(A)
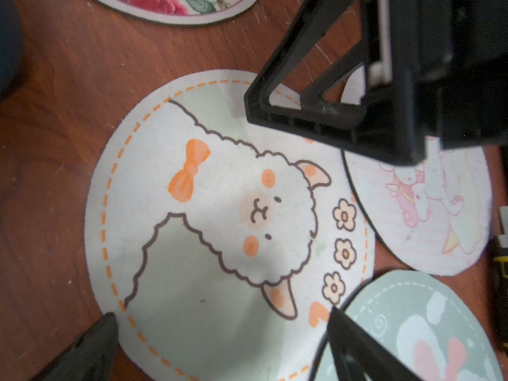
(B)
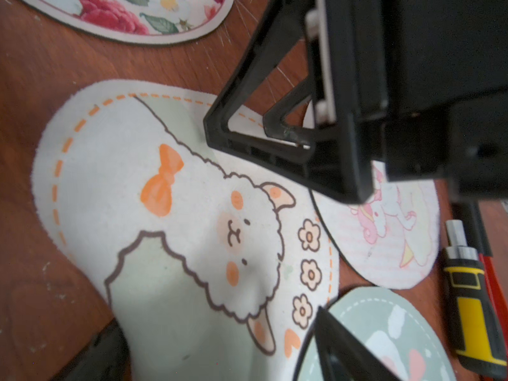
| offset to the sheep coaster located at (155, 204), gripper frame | left: 3.3 centimeters, up: 3.8 centimeters, forward: 2.7 centimeters |
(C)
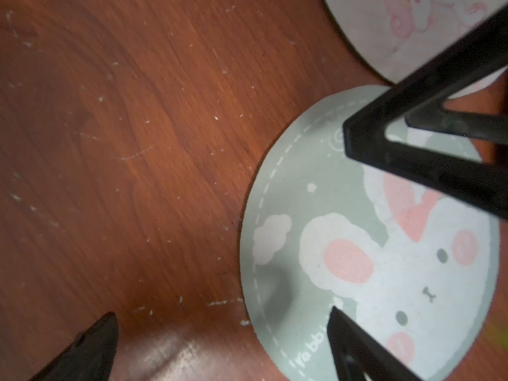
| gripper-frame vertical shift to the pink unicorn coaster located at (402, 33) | up: 11.2 centimeters |
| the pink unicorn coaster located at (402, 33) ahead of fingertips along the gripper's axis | 9.8 centimeters |
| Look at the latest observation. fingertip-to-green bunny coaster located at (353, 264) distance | 8.1 centimeters |
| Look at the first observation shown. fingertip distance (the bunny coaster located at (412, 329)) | 14.2 centimeters |
